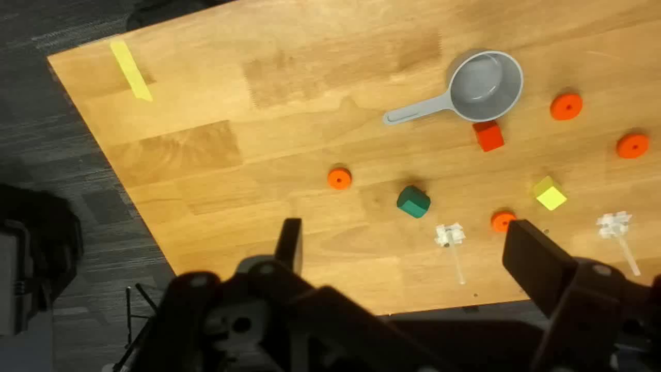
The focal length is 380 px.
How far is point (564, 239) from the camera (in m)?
0.625
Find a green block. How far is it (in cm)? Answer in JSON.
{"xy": [414, 202], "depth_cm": 57.0}
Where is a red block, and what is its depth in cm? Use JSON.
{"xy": [487, 130], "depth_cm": 51.0}
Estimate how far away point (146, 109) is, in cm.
57.3
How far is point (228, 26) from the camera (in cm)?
50.3
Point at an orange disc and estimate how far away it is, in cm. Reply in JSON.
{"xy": [568, 102], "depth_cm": 50.4}
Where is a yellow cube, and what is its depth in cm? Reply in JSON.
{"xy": [547, 191], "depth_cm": 55.4}
